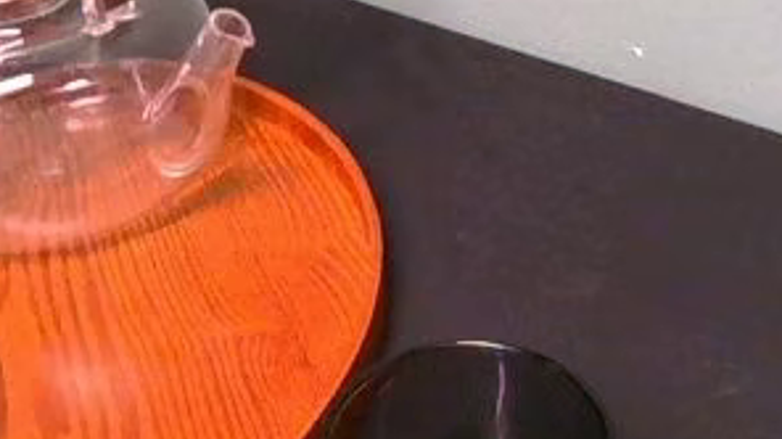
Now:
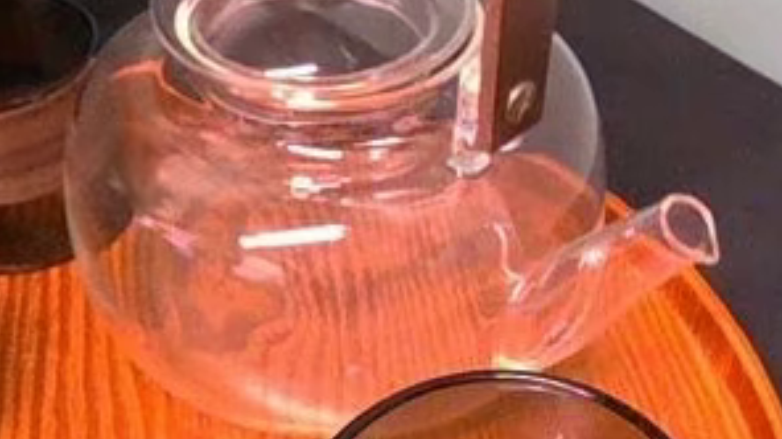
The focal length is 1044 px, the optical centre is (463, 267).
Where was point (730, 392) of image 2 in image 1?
[341, 181]
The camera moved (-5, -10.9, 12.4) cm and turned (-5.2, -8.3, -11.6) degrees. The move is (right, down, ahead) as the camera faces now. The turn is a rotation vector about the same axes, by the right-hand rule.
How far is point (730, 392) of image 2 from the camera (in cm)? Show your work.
Same point in image 1: (341, 181)
Lens distortion: small
Without the rotation = (341, 181) rotated by (5.2, 8.3, 11.6) degrees = (521, 78)
Parallax in y = 78 - 392 = -314 px
Pixels from centre = 78 - 267 = -189 px
Depth = (focal length * move down - pixels from centre * move ahead) / parallax = (1044 * (-10.9) - (-189) * 12.4) / (-314) = (-11379.6 - (-2343.6)) / (-314) = -9036 / (-314) = 28.8 cm
